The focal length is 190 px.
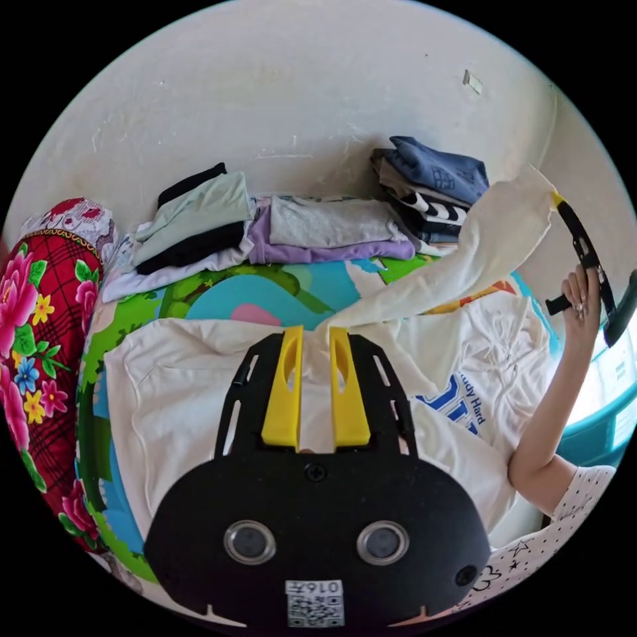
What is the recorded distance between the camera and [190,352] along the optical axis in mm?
252

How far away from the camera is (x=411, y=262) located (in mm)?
442

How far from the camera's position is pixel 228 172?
0.427 meters

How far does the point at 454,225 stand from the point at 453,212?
42 mm

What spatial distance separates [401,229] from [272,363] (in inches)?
20.42

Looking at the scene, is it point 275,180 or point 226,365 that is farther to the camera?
point 275,180

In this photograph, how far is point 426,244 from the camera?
0.457 m

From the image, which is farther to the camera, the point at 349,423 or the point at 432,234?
the point at 432,234

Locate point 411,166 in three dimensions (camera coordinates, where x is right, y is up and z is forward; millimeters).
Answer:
(218, 384, 325)

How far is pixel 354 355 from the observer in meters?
0.095

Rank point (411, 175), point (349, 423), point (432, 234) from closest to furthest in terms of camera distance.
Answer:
point (349, 423)
point (411, 175)
point (432, 234)

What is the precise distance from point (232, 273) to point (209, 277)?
0.176 feet

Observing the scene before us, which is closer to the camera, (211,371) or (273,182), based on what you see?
(211,371)

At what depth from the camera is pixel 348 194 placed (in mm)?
619

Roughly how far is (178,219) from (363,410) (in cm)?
56.4

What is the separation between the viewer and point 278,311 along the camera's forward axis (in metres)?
0.321

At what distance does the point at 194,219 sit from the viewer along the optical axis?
0.336 m

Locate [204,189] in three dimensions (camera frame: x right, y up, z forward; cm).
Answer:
(-32.6, 37.6, 37.5)

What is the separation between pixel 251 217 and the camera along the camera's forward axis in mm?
355

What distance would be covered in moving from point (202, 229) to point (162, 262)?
0.124m

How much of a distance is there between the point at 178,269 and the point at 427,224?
0.610 meters

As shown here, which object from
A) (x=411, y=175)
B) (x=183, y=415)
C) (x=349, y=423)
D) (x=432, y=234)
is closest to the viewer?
(x=349, y=423)

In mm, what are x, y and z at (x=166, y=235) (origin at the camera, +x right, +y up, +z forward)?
(-365, 210, 320)
